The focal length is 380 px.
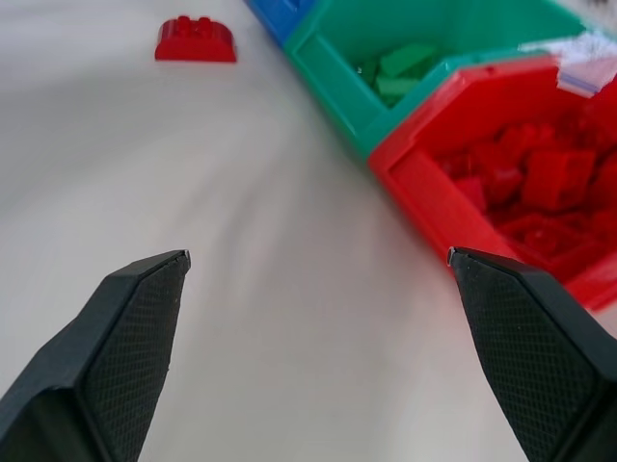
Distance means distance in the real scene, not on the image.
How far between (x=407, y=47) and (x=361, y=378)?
23.6cm

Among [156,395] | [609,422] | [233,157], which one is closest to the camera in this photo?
[609,422]

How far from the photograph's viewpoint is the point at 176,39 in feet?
0.942

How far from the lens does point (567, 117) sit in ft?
0.799

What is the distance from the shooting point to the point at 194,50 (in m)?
0.295

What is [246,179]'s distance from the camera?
230 mm

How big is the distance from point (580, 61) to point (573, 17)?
0.076 m

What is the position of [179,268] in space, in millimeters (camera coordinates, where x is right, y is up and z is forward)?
(-31, -9, 95)

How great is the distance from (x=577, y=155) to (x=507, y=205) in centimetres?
4.5

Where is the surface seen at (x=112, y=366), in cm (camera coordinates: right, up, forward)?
(-3.1, -2.2, 6.1)

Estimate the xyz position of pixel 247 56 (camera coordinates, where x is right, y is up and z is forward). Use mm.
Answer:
(-46, 146, 315)

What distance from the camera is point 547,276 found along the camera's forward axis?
2.90 inches

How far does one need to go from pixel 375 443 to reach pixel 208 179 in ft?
0.535

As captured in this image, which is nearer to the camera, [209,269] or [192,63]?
[209,269]

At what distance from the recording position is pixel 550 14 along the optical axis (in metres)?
0.268

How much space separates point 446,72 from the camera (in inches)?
7.36

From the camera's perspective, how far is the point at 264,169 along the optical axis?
0.774 ft

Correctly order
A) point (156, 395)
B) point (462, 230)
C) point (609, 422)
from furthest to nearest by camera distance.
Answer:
point (462, 230) > point (156, 395) > point (609, 422)

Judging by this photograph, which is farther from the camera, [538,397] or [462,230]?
[462,230]

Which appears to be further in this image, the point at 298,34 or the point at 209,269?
the point at 298,34

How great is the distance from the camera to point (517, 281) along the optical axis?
0.072 m

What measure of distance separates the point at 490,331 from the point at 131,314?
0.073 m

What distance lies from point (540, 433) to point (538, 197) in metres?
0.183
